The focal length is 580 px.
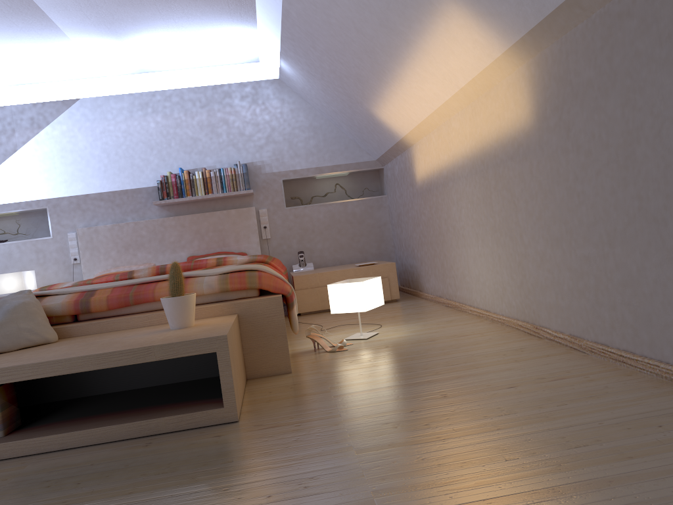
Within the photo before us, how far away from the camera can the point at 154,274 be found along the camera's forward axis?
4.45 metres

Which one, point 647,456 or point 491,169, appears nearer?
point 647,456

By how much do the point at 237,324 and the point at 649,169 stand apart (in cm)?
169

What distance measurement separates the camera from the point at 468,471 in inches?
54.1

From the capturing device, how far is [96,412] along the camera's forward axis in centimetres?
218

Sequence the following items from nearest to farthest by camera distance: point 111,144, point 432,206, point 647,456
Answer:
1. point 647,456
2. point 432,206
3. point 111,144

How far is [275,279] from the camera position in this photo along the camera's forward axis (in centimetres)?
279

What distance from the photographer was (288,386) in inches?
95.8

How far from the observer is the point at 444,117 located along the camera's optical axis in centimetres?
368

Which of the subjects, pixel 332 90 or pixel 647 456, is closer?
pixel 647 456

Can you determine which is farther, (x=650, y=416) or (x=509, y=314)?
(x=509, y=314)

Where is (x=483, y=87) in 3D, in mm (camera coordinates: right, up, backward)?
(757, 849, -3005)

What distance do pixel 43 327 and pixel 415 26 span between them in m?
2.24

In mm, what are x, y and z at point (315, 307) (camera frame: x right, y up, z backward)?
(-175, -449, -4773)

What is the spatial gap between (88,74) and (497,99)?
404 cm

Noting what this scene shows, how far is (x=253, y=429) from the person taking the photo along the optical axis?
191 cm

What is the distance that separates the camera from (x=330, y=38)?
152 inches

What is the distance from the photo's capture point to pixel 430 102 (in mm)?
3635

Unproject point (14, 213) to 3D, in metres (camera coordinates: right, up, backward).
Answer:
(-3.11, 0.38, -5.64)

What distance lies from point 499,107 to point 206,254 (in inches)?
132

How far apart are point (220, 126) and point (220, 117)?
3.5 inches

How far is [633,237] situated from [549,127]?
26.4 inches

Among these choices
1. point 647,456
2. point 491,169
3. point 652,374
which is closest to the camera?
point 647,456
